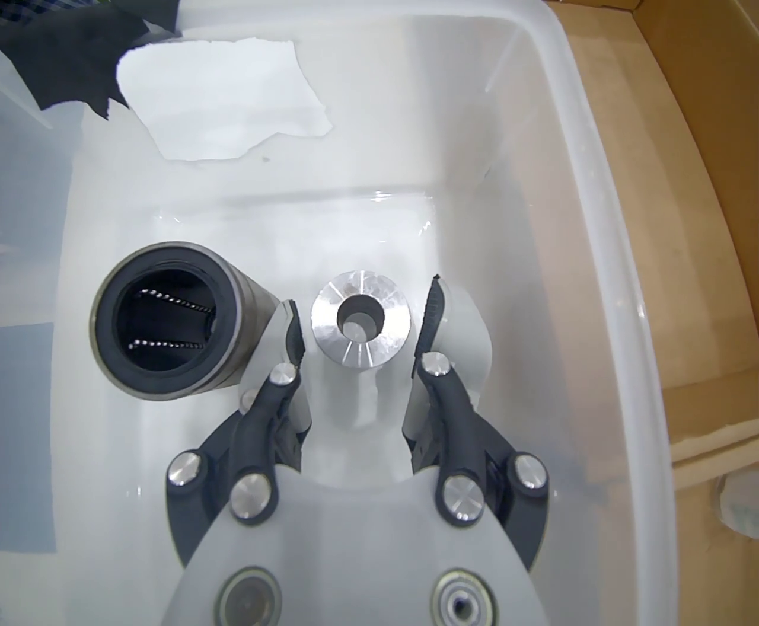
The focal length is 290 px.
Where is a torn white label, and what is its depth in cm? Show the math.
Position in the image: (204, 98)
Opposite edges: (128, 103), (315, 95)
Apparent size = √((315 − 128)² + (103 − 95)²) = 187 px
Physical size ≈ 7.1 cm
Depth = focal length × physical size / apparent size = 290 × 7.1 / 187 = 11.0 cm
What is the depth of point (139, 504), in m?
0.141
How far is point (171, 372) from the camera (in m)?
0.088
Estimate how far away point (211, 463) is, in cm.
7.0
